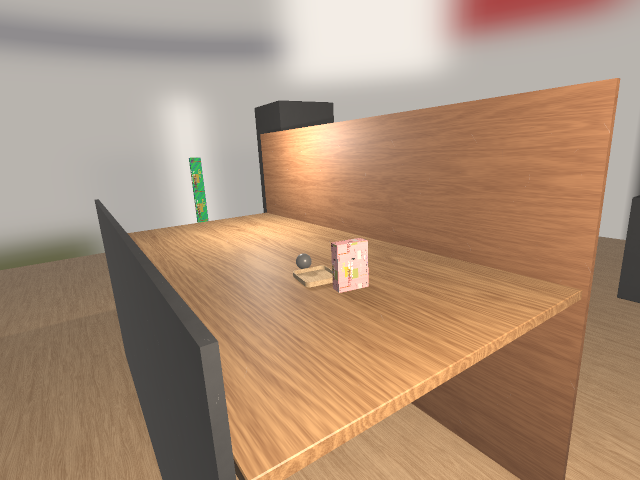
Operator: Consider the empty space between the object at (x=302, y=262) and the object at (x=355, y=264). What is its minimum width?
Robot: 19.7 centimetres
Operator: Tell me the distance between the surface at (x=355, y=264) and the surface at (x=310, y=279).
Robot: 18.6 centimetres
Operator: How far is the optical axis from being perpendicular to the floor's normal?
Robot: 14 deg
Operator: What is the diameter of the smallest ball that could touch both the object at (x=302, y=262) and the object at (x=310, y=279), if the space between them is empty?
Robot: 1.7 centimetres
